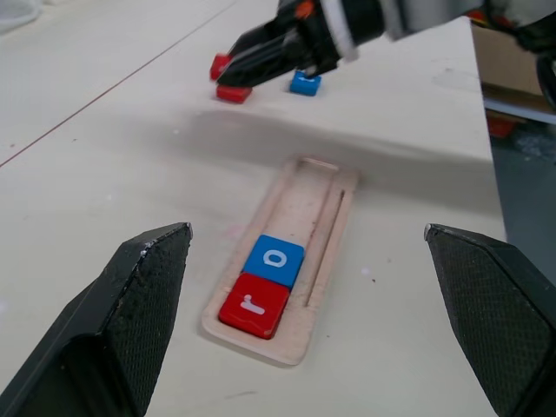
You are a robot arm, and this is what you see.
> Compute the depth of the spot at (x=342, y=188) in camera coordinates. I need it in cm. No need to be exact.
about 26 cm
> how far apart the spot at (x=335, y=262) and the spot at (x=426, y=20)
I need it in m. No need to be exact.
about 0.17 m
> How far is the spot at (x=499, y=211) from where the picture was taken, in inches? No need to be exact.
about 10 in
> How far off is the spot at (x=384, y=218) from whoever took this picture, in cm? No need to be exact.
about 25 cm
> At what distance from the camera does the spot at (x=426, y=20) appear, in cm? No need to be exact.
about 22 cm
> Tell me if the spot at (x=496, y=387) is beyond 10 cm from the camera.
no
